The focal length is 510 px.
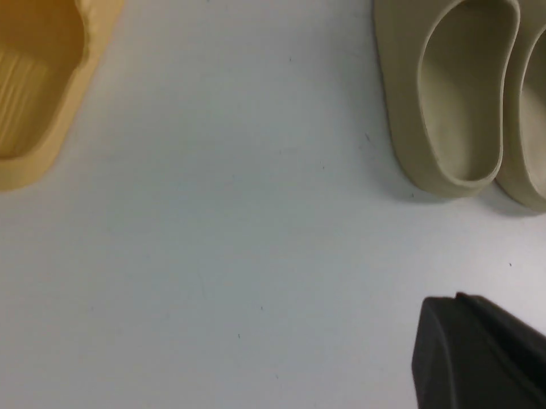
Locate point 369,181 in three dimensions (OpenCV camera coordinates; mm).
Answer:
(78, -19, 417)

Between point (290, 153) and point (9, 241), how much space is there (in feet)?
0.684

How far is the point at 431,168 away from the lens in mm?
407

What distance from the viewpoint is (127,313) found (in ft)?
1.063

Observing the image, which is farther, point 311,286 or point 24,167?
point 311,286

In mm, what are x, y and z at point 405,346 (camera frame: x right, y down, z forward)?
(96, 103, 377)

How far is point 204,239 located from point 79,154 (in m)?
0.104

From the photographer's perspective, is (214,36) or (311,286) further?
(214,36)

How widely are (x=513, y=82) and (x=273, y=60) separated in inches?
7.92

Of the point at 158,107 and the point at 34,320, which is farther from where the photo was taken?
the point at 158,107

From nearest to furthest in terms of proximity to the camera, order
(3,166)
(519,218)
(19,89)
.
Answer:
(3,166)
(19,89)
(519,218)

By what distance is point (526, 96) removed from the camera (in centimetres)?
47.5

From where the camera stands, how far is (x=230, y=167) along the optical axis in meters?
0.382

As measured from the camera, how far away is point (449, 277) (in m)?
0.409

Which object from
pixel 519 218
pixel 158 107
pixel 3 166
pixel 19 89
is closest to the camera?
pixel 3 166

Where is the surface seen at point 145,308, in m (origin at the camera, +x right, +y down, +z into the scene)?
(-0.082, 0.067, 0.328)

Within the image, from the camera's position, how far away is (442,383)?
0.096m

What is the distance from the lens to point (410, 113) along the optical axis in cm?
41.7

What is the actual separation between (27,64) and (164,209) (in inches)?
5.24

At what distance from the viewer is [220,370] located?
0.330 meters

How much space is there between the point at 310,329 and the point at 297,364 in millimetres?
26

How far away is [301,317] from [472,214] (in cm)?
18.1

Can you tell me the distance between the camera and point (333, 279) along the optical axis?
37.7 cm
